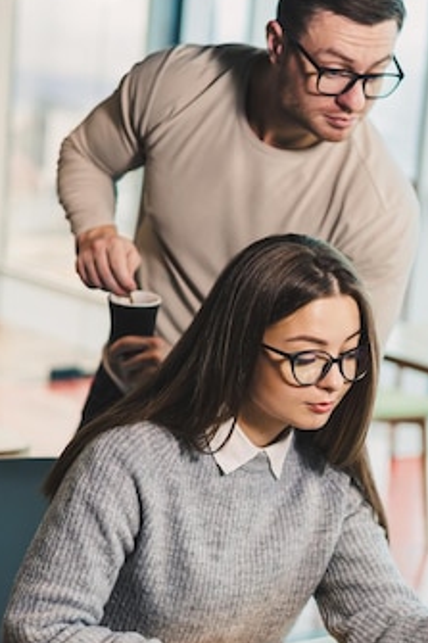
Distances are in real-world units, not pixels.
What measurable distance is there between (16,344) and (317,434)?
6.28 m

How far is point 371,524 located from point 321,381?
0.90 ft

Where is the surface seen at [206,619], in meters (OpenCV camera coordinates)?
(-0.01, 0.36, 1.96)

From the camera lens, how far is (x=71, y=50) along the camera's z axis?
27.2 ft

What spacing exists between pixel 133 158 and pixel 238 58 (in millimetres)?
264

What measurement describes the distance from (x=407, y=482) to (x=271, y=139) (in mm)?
3758

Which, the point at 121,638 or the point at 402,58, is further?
the point at 402,58

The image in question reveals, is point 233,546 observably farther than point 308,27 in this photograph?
No

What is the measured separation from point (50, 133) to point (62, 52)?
45 centimetres

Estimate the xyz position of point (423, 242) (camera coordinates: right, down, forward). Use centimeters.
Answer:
(87, -33, 670)

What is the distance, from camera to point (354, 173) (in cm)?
259

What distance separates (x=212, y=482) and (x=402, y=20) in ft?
2.67

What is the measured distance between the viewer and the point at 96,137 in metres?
2.82

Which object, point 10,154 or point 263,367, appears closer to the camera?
point 263,367

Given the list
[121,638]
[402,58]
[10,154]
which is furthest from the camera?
[10,154]

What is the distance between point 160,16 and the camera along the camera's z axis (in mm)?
7825

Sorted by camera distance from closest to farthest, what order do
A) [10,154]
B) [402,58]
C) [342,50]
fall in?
[342,50] → [402,58] → [10,154]

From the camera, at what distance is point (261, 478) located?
200cm

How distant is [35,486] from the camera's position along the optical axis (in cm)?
249

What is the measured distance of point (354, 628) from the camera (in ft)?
6.60

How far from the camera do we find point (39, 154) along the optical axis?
8600 mm

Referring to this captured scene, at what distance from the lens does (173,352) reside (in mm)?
1988

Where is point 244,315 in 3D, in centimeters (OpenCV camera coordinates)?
(4, -1, 192)
